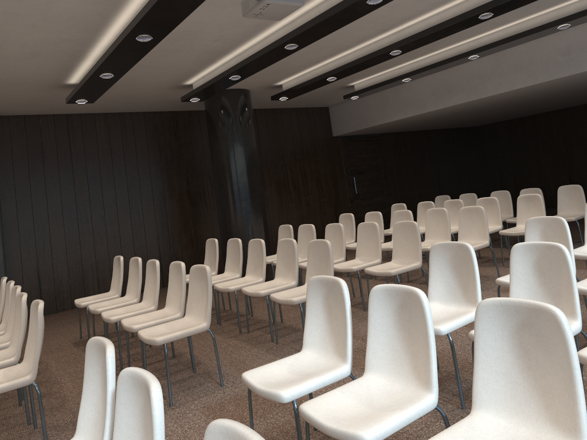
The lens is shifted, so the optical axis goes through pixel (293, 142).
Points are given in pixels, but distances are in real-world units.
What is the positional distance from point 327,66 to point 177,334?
15.2ft

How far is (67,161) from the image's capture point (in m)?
8.26

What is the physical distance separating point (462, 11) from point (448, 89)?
139 inches

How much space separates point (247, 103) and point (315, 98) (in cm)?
225

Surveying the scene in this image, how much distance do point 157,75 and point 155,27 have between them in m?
2.56

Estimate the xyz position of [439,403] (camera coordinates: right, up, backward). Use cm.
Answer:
(89, -159, -307)

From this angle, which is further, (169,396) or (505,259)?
(505,259)

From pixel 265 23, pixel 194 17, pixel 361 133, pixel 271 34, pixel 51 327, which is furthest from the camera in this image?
pixel 361 133

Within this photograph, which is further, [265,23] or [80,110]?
[80,110]

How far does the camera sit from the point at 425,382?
216 cm

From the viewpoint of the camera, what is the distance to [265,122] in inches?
415

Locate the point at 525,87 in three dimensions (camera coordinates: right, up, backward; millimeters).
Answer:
(3590, 845, -7779)

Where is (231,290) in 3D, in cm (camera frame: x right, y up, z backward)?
(-66, -156, -530)

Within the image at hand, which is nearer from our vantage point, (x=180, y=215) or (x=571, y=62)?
(x=571, y=62)

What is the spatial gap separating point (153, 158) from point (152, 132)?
1.62 ft

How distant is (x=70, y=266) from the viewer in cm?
804

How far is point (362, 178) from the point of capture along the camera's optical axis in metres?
11.8

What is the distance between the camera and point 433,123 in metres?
11.7

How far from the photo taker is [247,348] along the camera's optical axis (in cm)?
470

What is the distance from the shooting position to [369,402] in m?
2.19

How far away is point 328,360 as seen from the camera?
2736mm

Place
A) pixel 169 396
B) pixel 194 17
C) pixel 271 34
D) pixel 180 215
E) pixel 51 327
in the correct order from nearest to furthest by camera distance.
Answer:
pixel 169 396 → pixel 194 17 → pixel 271 34 → pixel 51 327 → pixel 180 215

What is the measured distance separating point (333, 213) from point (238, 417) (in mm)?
8007
